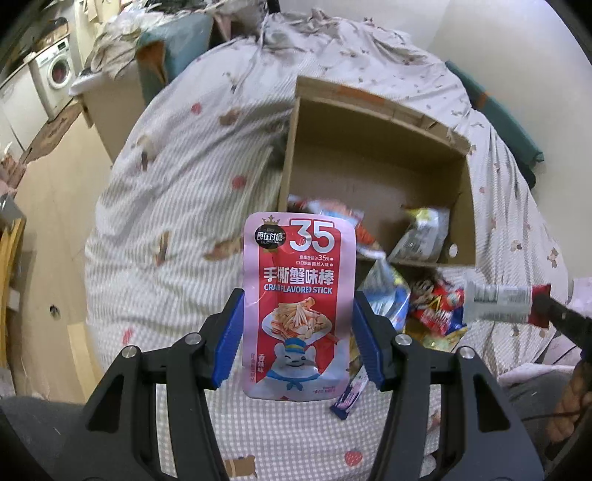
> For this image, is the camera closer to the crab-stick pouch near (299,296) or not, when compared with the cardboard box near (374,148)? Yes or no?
Yes
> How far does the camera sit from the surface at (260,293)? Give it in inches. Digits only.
4.3
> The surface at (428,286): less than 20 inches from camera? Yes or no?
Yes
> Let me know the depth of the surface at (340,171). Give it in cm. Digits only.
34.1
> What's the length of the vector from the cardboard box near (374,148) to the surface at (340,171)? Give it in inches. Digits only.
2.7
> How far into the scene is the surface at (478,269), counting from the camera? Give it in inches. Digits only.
13.9
